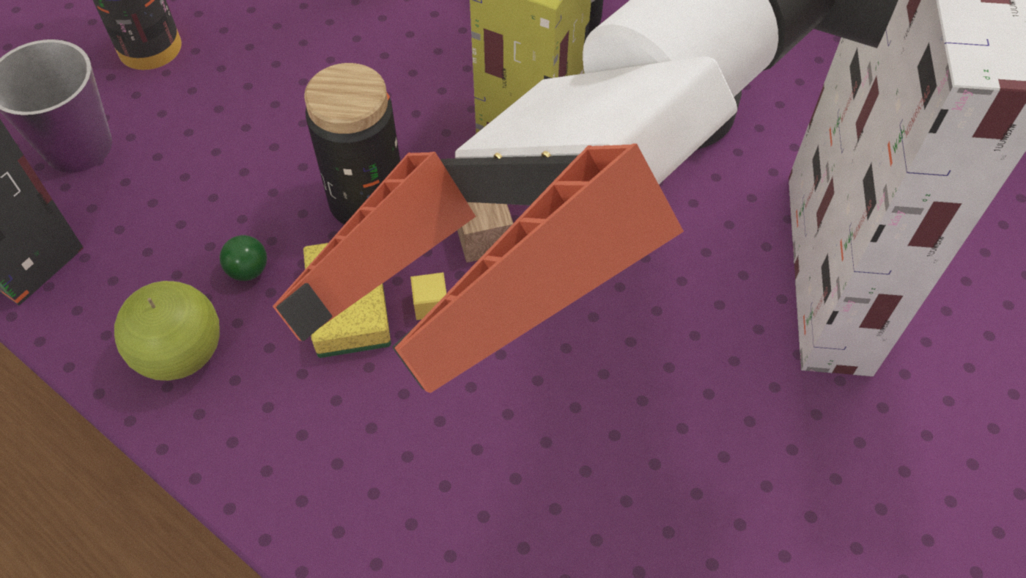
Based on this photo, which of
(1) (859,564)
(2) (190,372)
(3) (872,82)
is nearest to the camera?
(3) (872,82)

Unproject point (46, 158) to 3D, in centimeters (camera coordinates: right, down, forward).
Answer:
(-39.5, -11.0, 83.7)

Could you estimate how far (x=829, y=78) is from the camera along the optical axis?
0.736 meters

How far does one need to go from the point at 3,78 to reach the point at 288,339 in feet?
1.063

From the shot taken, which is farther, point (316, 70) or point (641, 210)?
point (316, 70)

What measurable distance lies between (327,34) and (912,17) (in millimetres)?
561

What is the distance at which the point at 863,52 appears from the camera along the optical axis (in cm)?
65.1

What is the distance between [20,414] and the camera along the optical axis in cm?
140.8

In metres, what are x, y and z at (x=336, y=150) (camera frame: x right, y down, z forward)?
(-0.131, -0.102, 0.729)

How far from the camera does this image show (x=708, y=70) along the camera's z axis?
13.77 inches

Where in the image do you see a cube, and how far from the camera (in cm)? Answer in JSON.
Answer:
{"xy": [427, 293], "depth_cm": 75.6}

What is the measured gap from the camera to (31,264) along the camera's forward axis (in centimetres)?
76.7

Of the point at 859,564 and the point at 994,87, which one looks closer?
the point at 994,87

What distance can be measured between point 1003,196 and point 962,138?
364 mm

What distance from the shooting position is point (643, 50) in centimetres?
38.0

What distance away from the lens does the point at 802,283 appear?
2.519ft

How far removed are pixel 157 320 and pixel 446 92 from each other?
0.345 meters

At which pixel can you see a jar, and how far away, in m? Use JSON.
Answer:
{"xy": [351, 134], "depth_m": 0.719}

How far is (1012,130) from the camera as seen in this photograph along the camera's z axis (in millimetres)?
512
